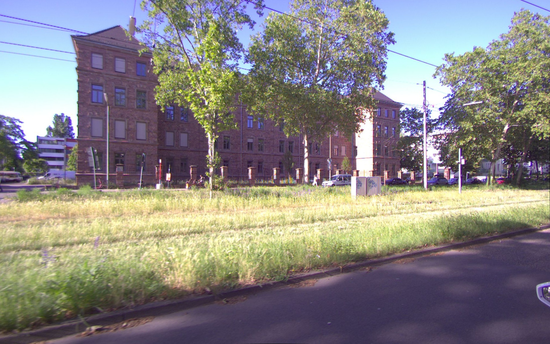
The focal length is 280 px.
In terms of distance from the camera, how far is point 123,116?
3424 cm

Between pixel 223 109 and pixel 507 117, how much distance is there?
38307 mm

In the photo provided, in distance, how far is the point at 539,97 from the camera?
1251 inches

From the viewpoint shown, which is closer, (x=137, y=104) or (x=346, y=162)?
(x=137, y=104)

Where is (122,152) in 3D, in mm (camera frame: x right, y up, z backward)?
(-18856, 2496, -34428)

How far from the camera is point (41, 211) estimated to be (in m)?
9.36

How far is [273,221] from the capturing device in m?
8.24

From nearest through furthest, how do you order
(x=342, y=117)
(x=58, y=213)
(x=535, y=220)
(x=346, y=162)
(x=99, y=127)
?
(x=535, y=220), (x=58, y=213), (x=342, y=117), (x=99, y=127), (x=346, y=162)

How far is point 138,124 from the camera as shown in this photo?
35.2 meters

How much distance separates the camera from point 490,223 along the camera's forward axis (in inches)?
295

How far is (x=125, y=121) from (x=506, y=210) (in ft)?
121

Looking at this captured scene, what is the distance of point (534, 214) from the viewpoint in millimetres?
9020

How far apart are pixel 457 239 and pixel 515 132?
51.7 meters

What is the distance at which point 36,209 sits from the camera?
9607 mm

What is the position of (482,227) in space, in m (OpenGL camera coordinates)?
(5.09, -1.28, -6.99)

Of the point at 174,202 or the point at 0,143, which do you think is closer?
the point at 174,202

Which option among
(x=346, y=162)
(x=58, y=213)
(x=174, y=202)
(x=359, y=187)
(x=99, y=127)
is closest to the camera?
(x=58, y=213)

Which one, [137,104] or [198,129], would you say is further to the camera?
[198,129]

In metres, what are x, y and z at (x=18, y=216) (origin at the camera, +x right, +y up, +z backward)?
(-7.90, -1.26, -8.62)

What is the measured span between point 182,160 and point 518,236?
138 ft

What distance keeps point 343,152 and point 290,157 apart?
61.9 ft

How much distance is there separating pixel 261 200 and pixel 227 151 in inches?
1379

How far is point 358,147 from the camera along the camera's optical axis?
59.4 metres
